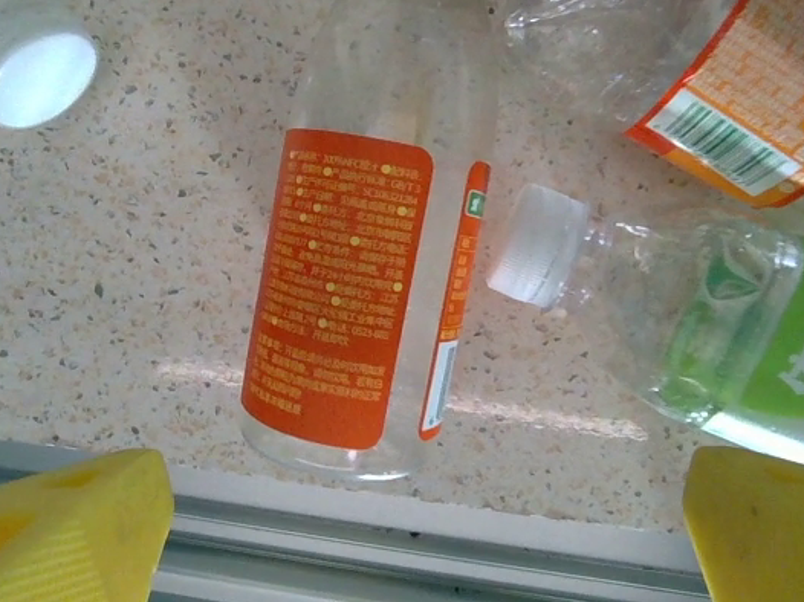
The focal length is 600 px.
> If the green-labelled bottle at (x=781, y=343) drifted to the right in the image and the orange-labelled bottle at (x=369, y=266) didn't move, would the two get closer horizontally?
no
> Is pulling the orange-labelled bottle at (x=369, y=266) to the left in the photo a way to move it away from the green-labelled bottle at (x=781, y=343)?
yes
